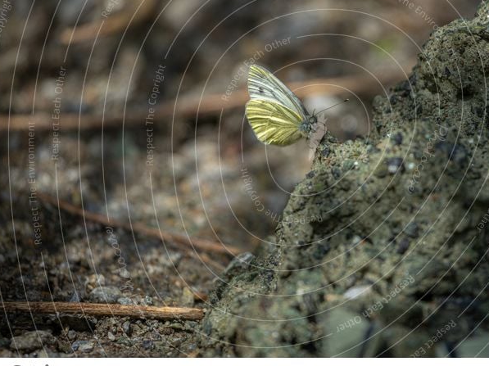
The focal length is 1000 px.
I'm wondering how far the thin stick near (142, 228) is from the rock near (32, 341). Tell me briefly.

Best guess: 9.5 cm.

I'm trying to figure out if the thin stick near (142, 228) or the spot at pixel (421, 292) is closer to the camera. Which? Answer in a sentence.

That's the spot at pixel (421, 292).

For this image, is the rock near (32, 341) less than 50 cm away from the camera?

Yes

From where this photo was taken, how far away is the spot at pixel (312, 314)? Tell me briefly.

33.0 cm from the camera.

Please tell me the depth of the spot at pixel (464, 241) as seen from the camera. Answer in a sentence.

That's 33.2 cm.

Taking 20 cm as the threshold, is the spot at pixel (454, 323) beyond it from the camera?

Yes

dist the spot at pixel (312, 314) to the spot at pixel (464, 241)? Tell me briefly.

Close to 5.6 cm.

